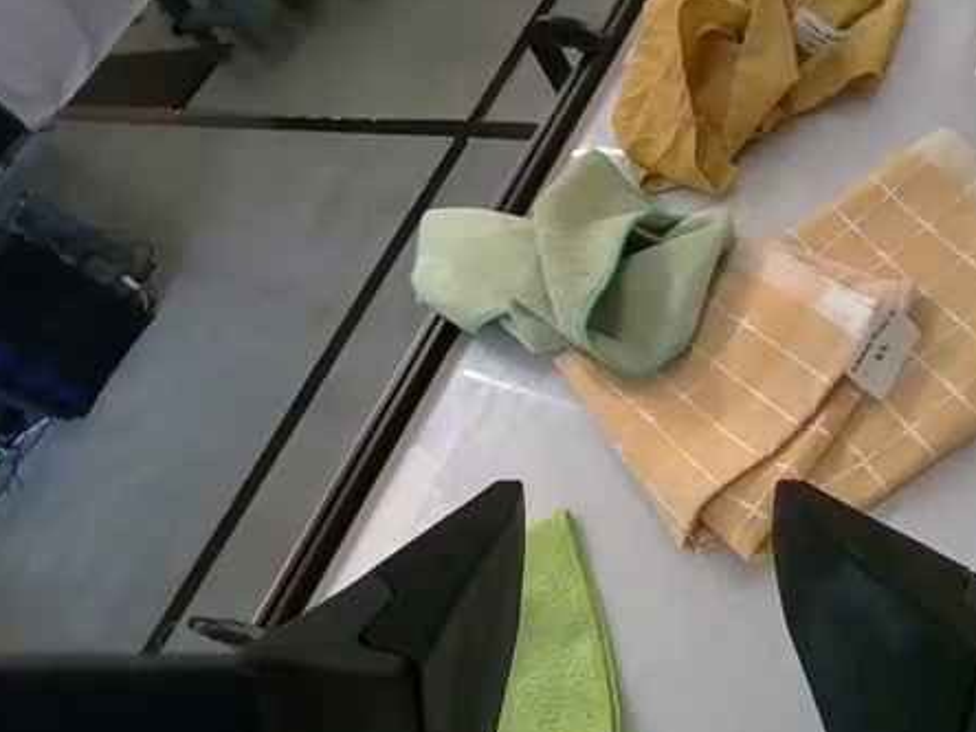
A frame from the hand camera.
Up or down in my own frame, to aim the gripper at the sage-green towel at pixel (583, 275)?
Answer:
Down
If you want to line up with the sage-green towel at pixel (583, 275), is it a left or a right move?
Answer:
Left
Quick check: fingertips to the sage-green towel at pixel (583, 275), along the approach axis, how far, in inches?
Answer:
Around 14.7 inches
